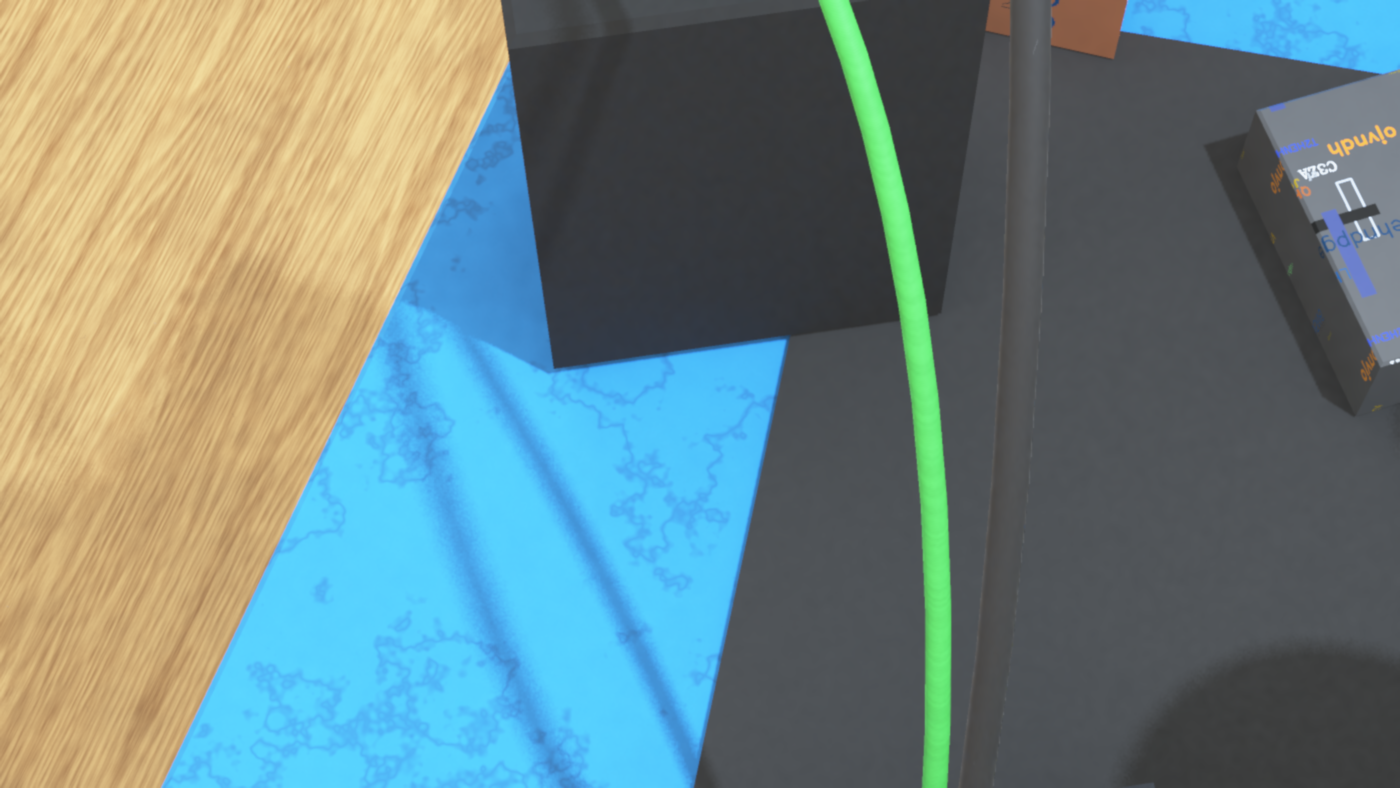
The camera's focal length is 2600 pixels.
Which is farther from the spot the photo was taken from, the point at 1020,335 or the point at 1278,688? the point at 1278,688
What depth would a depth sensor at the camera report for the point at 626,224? 58.0 cm
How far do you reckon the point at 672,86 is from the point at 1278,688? 20.5 cm
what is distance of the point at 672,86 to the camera 53.1 cm
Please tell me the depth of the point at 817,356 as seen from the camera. 64.2 cm
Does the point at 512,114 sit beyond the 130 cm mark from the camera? no
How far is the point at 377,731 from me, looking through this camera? 60.4 cm
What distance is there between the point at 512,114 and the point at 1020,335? 32.9 cm
